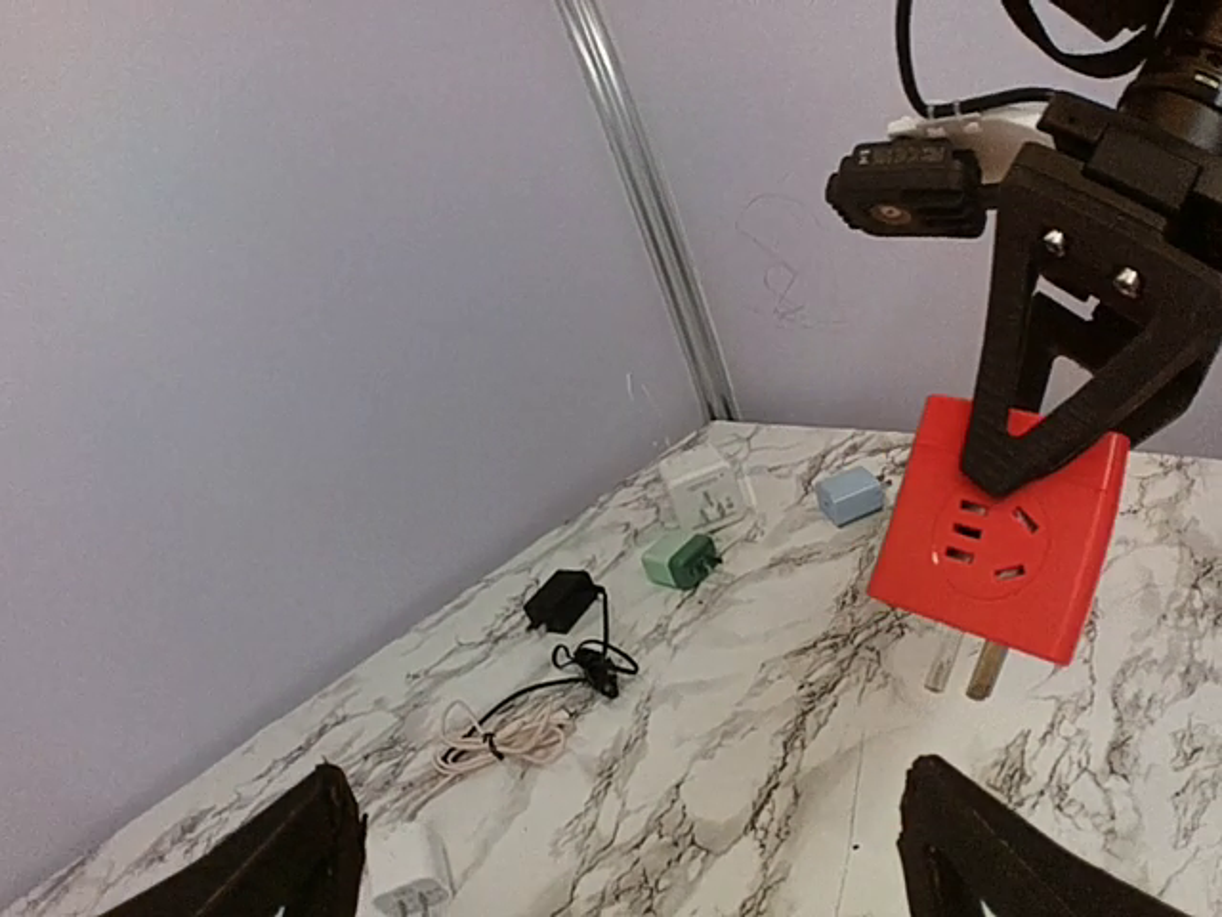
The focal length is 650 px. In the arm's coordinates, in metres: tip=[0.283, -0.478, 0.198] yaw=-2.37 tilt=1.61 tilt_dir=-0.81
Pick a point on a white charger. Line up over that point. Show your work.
White charger: pixel (405, 860)
Spot straight below the gripper: below the picture
Offset right in the picture: about -0.179 m
Offset up in the picture: about 0.120 m
Picture right, in the arm's axes = (cos(yaw), sin(yaw)) = (cos(-2.37), sin(-2.37)) = (-0.717, -0.697)
Picture up, in the arm's axes = (-sin(yaw), cos(yaw)) = (0.697, -0.717)
Move = offset right * picture right + offset up * picture up = -0.179 * (-0.717, -0.697) + 0.120 * (0.697, -0.717) = (0.212, 0.039) m
Goal = tip + move = (0.283, -0.478) + (0.212, 0.039) = (0.495, -0.439) m
Length of the move = sqrt(0.212^2 + 0.039^2) = 0.216 m
Lined up before the move (within 0.02 m)? 0.216 >= 0.02, so no
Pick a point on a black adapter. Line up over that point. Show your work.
Black adapter: pixel (562, 600)
Spot straight below the gripper: below the picture
Offset right in the picture: about -0.107 m
Offset up in the picture: about 0.344 m
Picture right, in the arm's axes = (cos(yaw), sin(yaw)) = (cos(-2.37), sin(-2.37)) = (-0.717, -0.697)
Picture up, in the arm's axes = (-sin(yaw), cos(yaw)) = (0.697, -0.717)
Move = offset right * picture right + offset up * picture up = -0.107 * (-0.717, -0.697) + 0.344 * (0.697, -0.717) = (0.316, -0.172) m
Goal = tip + move = (0.283, -0.478) + (0.316, -0.172) = (0.599, -0.650) m
Length of the move = sqrt(0.316^2 + (-0.172)^2) = 0.360 m
Lined up before the move (within 0.02 m)? 0.360 >= 0.02, so no
